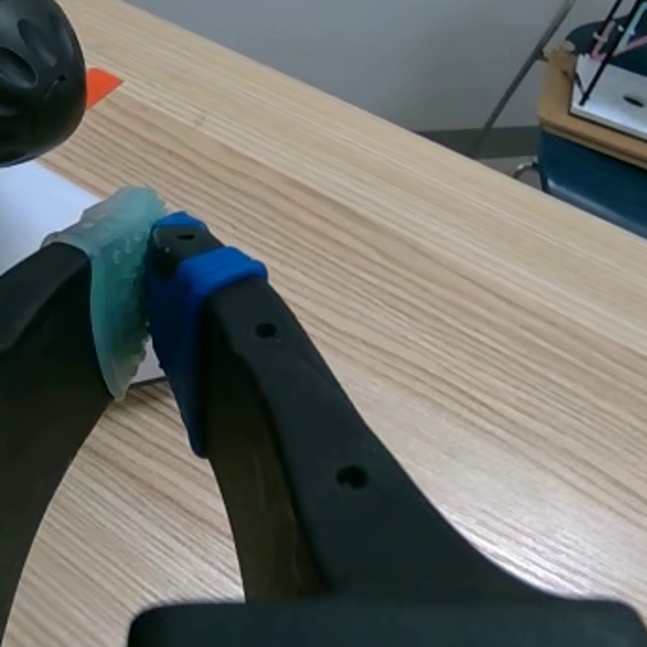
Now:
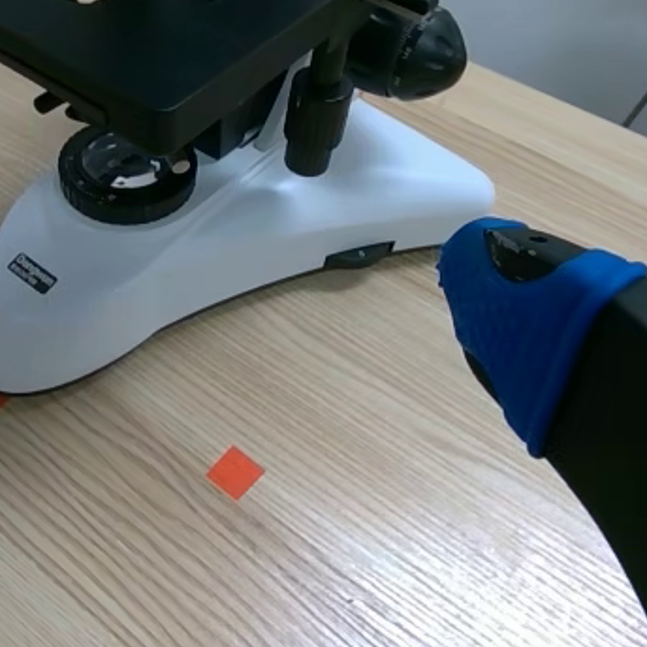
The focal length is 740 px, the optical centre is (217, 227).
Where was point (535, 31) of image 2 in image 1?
[398, 8]
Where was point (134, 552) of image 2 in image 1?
out of view
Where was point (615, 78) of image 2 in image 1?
[486, 59]
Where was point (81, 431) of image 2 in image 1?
out of view
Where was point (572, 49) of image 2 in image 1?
[439, 28]
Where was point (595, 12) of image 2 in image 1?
out of view
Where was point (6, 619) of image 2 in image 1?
out of view
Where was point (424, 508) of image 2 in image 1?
out of view
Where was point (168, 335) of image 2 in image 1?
out of view
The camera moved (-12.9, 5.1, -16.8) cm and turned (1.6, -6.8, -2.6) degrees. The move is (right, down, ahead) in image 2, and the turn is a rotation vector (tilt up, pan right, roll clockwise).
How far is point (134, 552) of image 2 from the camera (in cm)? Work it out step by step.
Same point in image 1: out of view, so can't triangulate
Depth by eye ≈ 30.6 cm
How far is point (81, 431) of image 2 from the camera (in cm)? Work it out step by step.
Same point in image 1: out of view, so can't triangulate
Depth by eye ≈ 34.2 cm
